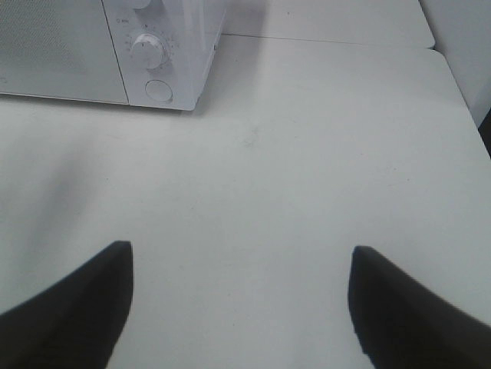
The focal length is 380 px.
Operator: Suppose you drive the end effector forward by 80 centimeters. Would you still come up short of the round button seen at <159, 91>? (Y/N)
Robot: N
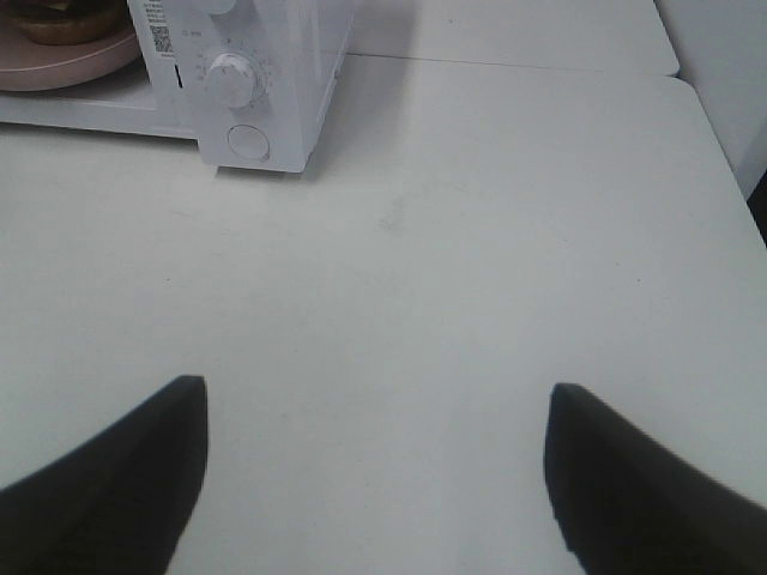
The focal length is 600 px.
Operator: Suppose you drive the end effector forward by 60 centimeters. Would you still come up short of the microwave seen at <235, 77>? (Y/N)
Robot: N
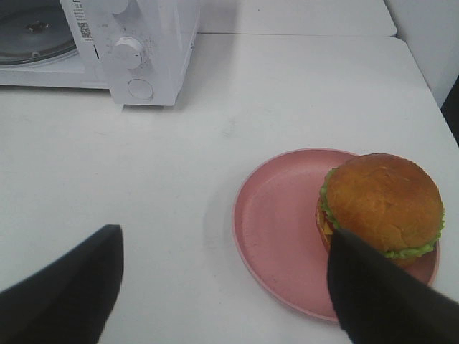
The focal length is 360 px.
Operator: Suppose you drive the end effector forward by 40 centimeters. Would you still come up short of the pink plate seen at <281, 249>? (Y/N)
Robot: N
